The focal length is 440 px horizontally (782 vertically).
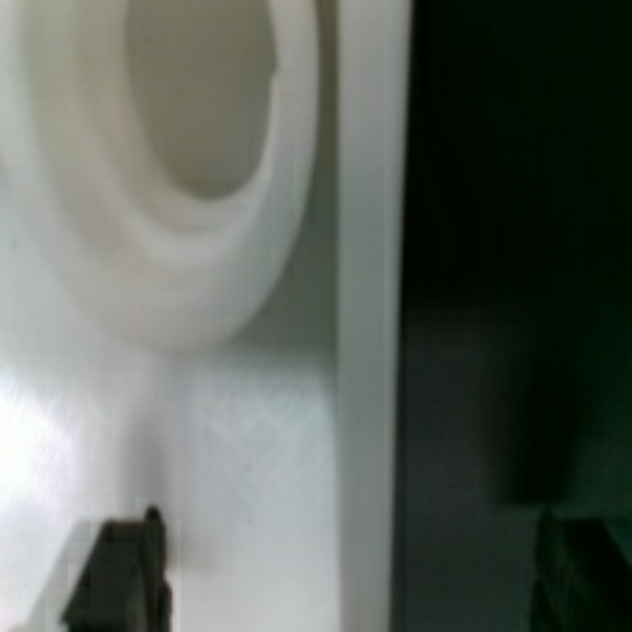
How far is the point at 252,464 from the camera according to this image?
0.089m

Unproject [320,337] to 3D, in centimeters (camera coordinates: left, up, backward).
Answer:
(0.0, -0.3, -8.3)

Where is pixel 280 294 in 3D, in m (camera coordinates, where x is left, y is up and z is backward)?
(0.007, 0.002, -0.082)

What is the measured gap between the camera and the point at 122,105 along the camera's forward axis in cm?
7.4

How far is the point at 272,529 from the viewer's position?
0.301ft

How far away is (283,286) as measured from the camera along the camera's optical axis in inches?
3.23

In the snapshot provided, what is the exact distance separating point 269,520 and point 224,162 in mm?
42

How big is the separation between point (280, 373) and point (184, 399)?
1.8 centimetres

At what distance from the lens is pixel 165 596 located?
9.4cm

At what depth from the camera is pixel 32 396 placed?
0.276 ft

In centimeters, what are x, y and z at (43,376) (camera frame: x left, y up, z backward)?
(5.2, -0.7, -8.3)

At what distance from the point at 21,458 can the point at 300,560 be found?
56mm

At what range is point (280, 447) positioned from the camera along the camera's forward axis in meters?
0.089

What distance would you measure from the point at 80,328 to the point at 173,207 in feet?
0.075

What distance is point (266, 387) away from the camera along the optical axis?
3.40 inches

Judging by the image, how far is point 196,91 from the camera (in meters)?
0.075

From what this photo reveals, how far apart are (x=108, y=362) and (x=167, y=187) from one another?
0.074 ft
